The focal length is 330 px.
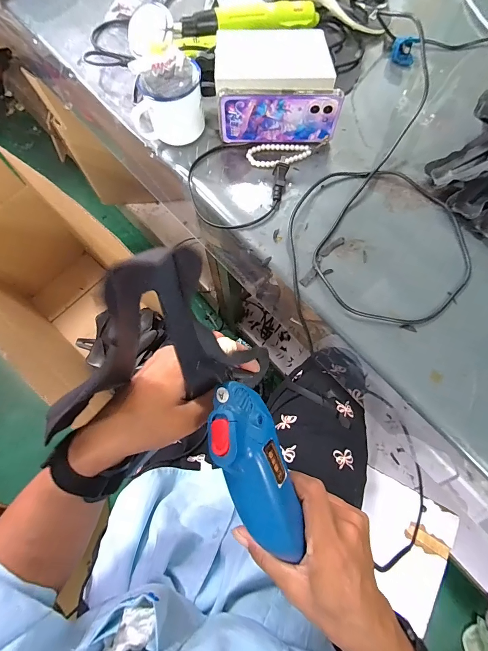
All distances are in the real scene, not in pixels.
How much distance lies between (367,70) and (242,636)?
0.821 meters

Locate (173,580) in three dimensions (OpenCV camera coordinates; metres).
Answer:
(-0.074, 0.267, 0.348)

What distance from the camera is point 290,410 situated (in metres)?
0.524

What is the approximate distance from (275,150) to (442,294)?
0.320 meters

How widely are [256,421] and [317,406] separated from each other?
1.000 ft

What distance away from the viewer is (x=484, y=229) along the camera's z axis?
1.478 feet

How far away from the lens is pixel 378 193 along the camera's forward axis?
0.481 m

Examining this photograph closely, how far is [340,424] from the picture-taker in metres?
0.500

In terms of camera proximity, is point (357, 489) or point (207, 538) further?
point (357, 489)

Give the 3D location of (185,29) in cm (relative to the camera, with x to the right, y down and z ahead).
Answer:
(-9.4, -47.5, 53.5)

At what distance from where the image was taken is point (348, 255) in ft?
1.489

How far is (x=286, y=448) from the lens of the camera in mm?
485

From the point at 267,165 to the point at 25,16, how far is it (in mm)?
574

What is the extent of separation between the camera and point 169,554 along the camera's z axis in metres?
0.360

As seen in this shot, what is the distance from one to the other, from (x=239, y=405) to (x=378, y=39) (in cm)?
69.9

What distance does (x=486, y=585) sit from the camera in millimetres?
901

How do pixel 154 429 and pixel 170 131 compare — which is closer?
pixel 154 429

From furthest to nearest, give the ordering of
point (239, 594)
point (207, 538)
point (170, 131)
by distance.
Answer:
point (170, 131) > point (207, 538) > point (239, 594)

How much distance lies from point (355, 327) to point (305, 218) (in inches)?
6.75

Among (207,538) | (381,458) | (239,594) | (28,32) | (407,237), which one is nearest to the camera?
(239,594)

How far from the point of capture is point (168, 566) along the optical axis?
14.18 inches

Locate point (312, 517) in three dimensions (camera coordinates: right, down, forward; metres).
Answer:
(0.048, 0.135, 0.235)

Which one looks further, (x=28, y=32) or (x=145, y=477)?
(x=28, y=32)
